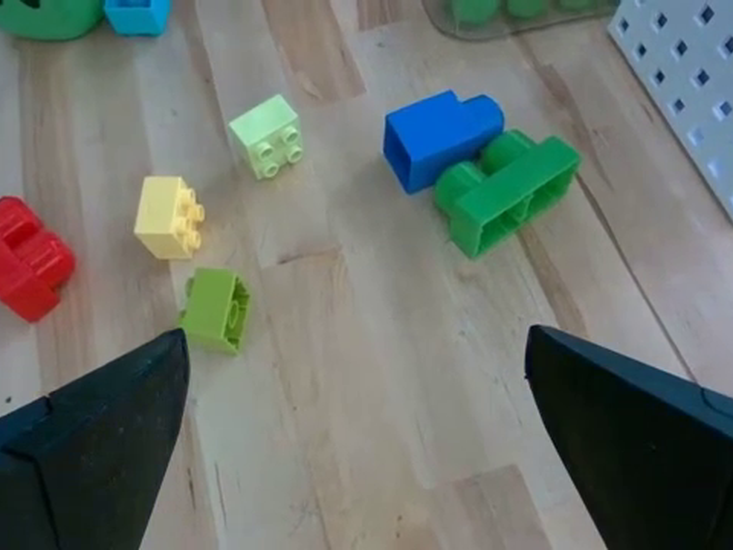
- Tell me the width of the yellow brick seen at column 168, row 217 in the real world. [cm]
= 3.5
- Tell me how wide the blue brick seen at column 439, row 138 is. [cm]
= 3.7
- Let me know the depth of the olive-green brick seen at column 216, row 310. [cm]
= 22.0
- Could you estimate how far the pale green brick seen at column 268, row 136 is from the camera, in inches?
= 10.0
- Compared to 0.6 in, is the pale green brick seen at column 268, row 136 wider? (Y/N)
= Y.
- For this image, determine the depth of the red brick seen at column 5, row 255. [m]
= 0.238
